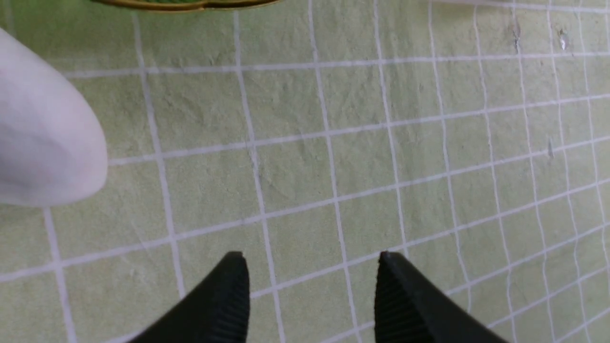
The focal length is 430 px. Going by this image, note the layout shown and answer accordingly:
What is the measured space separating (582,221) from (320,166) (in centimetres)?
27.9

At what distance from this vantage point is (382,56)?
0.27 m

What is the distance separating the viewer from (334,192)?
0.833ft

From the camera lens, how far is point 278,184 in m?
0.23

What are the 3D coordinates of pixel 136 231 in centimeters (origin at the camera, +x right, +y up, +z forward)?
(-7.8, -2.5, 19.8)

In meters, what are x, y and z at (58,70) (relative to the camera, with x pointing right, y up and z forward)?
(-0.106, 0.046, 0.184)

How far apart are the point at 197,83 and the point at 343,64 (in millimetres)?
91

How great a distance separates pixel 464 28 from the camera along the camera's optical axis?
31.2 cm

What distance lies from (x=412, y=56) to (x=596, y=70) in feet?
0.76

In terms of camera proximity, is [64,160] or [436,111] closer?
[64,160]

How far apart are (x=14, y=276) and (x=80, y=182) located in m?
0.05

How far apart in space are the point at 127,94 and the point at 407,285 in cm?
15.9

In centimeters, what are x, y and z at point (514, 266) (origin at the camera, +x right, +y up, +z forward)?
(16.1, -6.9, 33.5)

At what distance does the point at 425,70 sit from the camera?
292 millimetres

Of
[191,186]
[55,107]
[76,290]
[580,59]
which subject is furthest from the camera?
[580,59]

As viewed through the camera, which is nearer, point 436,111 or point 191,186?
point 191,186

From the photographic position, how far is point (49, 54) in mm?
182

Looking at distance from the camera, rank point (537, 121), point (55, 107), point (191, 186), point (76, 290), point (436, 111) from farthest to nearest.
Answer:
point (537, 121)
point (436, 111)
point (191, 186)
point (76, 290)
point (55, 107)

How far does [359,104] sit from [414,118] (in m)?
0.04

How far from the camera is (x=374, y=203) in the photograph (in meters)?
0.27

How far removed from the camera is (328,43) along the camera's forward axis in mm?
253

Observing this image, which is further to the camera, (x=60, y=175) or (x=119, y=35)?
(x=119, y=35)

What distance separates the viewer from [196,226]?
0.696ft
